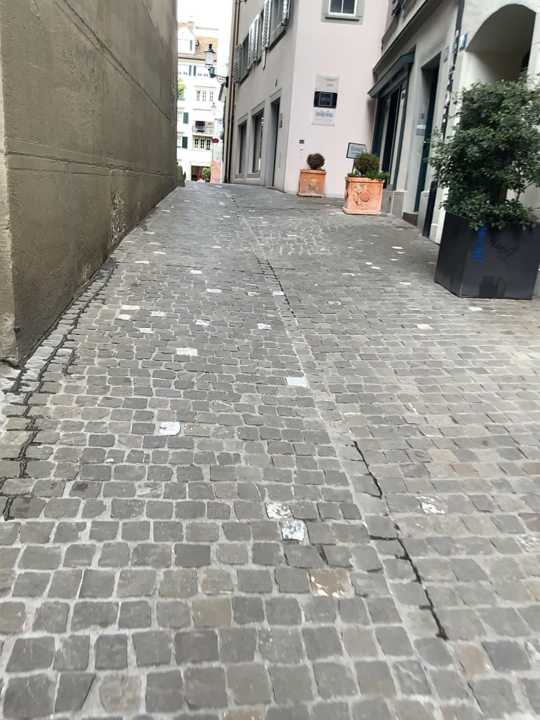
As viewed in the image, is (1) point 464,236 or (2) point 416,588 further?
(1) point 464,236

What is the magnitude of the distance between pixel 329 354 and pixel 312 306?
3.10 feet

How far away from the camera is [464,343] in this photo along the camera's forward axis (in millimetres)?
3711

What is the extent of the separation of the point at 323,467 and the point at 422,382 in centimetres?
103

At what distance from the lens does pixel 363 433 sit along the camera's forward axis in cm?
263

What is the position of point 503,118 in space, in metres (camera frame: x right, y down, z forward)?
(1.66, -1.65, 4.22)

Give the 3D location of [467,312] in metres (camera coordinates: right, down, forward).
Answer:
(1.44, -0.29, 4.34)

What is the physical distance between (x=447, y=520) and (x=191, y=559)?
35.9 inches

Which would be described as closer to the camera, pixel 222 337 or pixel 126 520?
pixel 126 520

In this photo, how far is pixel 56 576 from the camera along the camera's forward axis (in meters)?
1.65

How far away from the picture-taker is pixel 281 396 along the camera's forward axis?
2898mm

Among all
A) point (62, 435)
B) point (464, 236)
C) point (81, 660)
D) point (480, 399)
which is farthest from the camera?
point (464, 236)

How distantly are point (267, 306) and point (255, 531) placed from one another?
248cm

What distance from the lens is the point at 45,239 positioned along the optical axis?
10.1ft

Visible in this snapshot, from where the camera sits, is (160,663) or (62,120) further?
(62,120)

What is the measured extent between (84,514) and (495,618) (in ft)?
4.16

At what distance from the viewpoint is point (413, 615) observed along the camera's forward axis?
1688 millimetres

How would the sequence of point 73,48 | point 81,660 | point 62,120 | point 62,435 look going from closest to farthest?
point 81,660
point 62,435
point 62,120
point 73,48

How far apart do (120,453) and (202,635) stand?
90 cm

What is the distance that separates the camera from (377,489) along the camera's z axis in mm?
2246

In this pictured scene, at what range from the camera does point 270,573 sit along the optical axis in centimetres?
176

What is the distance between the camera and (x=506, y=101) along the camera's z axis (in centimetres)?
423

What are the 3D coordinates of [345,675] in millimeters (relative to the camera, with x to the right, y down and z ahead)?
(191, 799, 1479)
